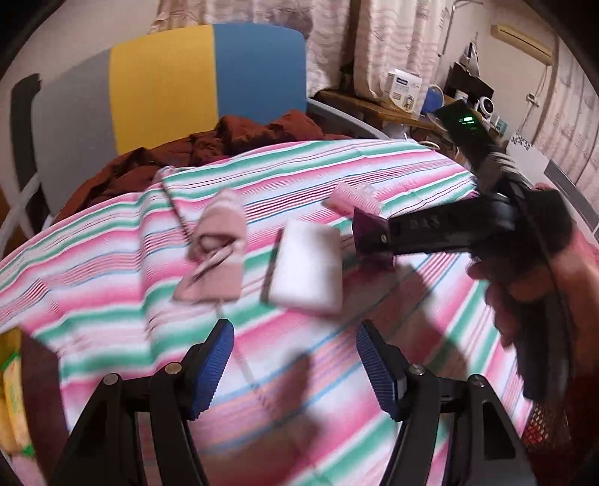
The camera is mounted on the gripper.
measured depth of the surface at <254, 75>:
622 mm
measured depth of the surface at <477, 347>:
169 mm
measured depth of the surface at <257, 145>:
449 mm
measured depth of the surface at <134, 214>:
249 mm
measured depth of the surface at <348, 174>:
350 mm
